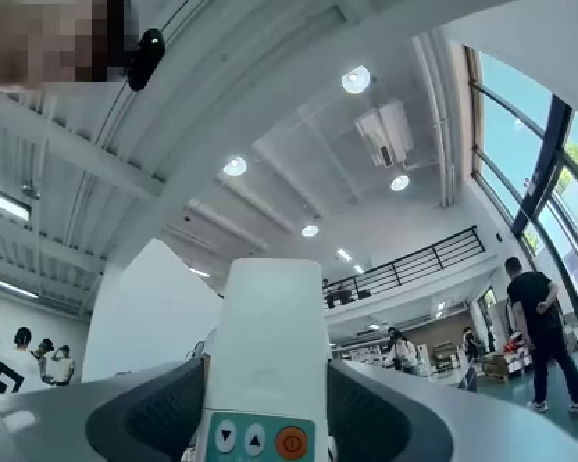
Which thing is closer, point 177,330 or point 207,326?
point 177,330

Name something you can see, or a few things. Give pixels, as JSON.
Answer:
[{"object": "orange button", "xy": [291, 443]}]

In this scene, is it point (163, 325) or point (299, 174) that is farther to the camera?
point (299, 174)

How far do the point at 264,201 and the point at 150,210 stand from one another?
196.90 inches

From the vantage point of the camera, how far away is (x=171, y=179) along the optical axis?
1515 mm

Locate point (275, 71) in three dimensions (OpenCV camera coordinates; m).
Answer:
(-0.063, -0.985, 1.162)

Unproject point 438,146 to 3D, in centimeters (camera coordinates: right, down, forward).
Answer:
(332.4, -196.3, 416.6)

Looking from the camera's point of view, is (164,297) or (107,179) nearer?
(107,179)

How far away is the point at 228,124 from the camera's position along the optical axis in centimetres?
128.7

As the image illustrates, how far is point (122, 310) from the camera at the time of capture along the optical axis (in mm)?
2165

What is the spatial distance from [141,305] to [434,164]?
7.246m

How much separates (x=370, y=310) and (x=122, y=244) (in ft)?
19.236

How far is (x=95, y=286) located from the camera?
98.92 inches

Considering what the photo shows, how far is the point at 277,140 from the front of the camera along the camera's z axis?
4.964m

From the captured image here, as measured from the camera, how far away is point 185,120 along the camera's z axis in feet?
4.286

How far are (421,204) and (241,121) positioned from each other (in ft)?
21.220

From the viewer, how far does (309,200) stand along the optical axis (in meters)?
6.582

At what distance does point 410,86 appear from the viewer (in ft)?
12.034
